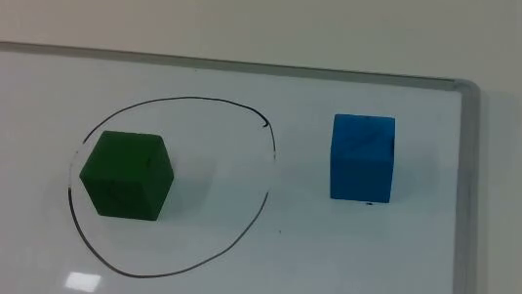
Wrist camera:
### Let's figure out how wide the green cube at [127, 175] is. Answer in a sentence.
It's about 70 millimetres across.

### What's the depth to the blue cube at [363, 140]? Tell me briefly.
Approximately 455 millimetres.

### Does the blue cube at [363, 140] measure less than 100 millimetres from side to side?
Yep.

### Need the blue cube at [363, 140]'s length. Answer in a sentence.
I'd put the blue cube at [363, 140] at 68 millimetres.

